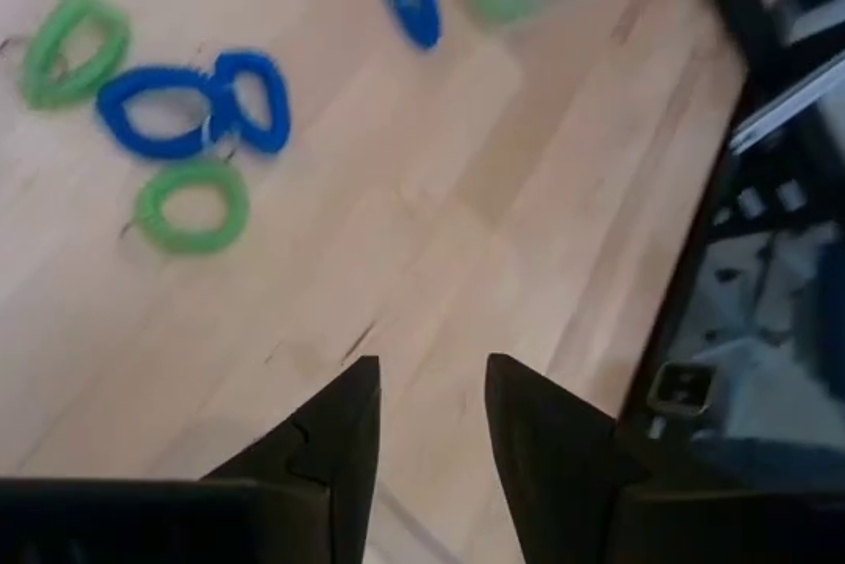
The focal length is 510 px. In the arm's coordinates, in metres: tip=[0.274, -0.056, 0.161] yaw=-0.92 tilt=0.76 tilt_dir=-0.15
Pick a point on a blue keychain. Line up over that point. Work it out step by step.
Blue keychain: at (141, 79)
Where the gripper would land: (197, 370)
Error right in the picture ≈ -0.037 m
Error up in the picture ≈ 0.135 m
Picture right, in the arm's axes = (cos(yaw), sin(yaw)) = (cos(-0.92), sin(-0.92)) = (0.606, -0.796)
Picture up, in the arm's axes = (-sin(yaw), cos(yaw)) = (0.796, 0.606)
Move = error right * picture right + error up * picture up = -0.037 * (0.606, -0.796) + 0.135 * (0.796, 0.606) = (0.085, 0.111) m
Goal = tip + move = (0.274, -0.056) + (0.085, 0.111) = (0.359, 0.055) m
Distance to move = sqrt(0.085^2 + 0.111^2) = 0.140 m
Lined up before the move (within 0.02 m)? 0.140 >= 0.02, so no
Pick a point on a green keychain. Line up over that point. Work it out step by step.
Green keychain: at (47, 91)
Where the gripper would land: (197, 370)
Error right in the picture ≈ -0.073 m
Error up in the picture ≈ 0.120 m
Picture right, in the arm's axes = (cos(yaw), sin(yaw)) = (cos(-0.92), sin(-0.92)) = (0.606, -0.796)
Picture up, in the arm's axes = (-sin(yaw), cos(yaw)) = (0.796, 0.606)
Move = error right * picture right + error up * picture up = -0.073 * (0.606, -0.796) + 0.120 * (0.796, 0.606) = (0.051, 0.131) m
Goal = tip + move = (0.274, -0.056) + (0.051, 0.131) = (0.325, 0.075) m
Distance to move = sqrt(0.051^2 + 0.131^2) = 0.141 m
Lined up before the move (within 0.02 m)? 0.141 >= 0.02, so no
